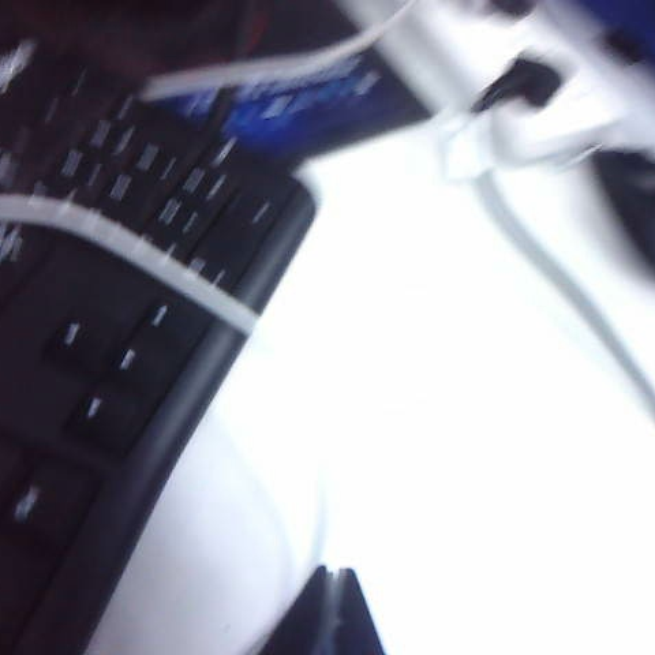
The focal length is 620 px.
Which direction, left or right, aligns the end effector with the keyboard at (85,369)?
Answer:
left
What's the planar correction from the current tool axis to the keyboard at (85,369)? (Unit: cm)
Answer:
left: 9.1, down: 2.8
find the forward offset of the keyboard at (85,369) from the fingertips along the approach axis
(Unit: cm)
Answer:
10.2
